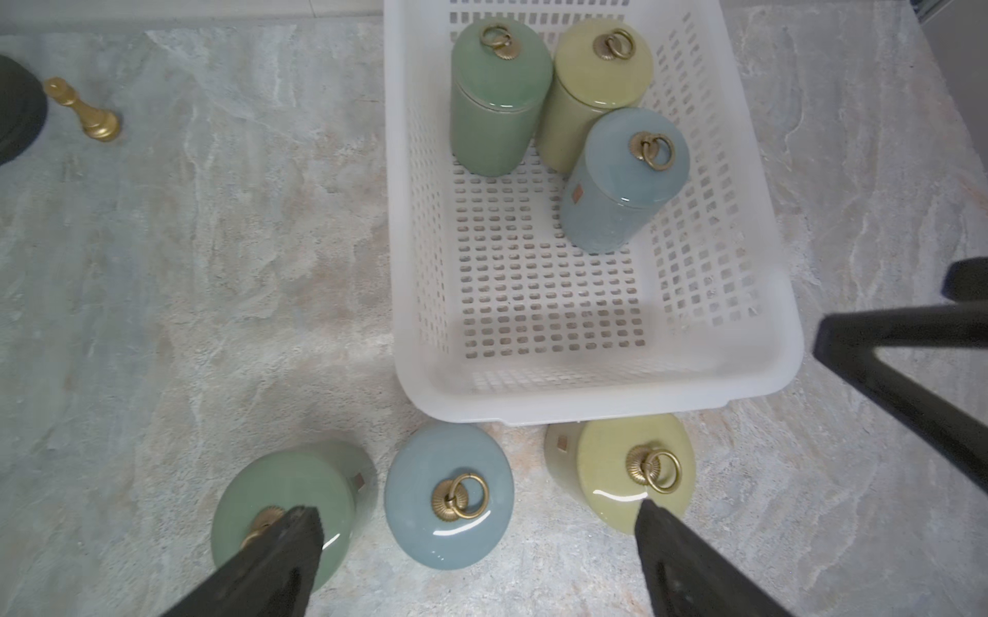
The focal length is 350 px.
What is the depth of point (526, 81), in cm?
26.1
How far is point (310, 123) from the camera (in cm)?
33.7
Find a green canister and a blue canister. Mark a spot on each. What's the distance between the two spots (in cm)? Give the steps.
Green canister: pixel (497, 106), depth ≈ 26.0 cm
Blue canister: pixel (621, 187), depth ≈ 25.3 cm
Offset across the image ≈ 10.9 cm
Depth offset = 26.0 - 25.3 = 0.7 cm
Distance = sqrt(offset across the image^2 + depth offset^2) = sqrt(10.9^2 + 0.7^2) = 10.9 cm
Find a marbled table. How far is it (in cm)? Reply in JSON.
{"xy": [214, 266], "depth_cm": 30.4}
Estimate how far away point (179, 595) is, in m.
0.256
